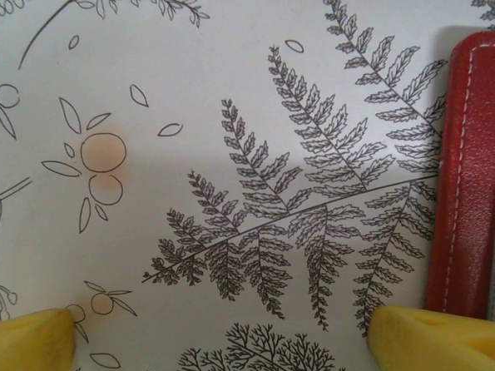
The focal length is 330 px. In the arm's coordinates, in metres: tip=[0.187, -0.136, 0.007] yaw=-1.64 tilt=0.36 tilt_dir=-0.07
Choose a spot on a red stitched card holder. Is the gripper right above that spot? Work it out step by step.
Red stitched card holder: at (460, 264)
Going straight down, the gripper lands at: (237, 318)
Error right in the image ~ 0.058 m
Error up in the image ~ 0.017 m
Image right, in the arm's axes = (cos(yaw), sin(yaw)) = (cos(-1.64), sin(-1.64)) = (-0.069, -0.998)
Image up, in the arm's axes = (-sin(yaw), cos(yaw)) = (0.998, -0.069)
Move = error right * image right + error up * image up = 0.058 * (-0.069, -0.998) + 0.017 * (0.998, -0.069) = (0.013, -0.059) m
Target = tip + move = (0.187, -0.136) + (0.013, -0.059) = (0.200, -0.195) m
Length of the move = sqrt(0.013**2 + (-0.059)**2) = 0.060 m
Lined up (within 0.02 m)? 0.060 >= 0.02, so no
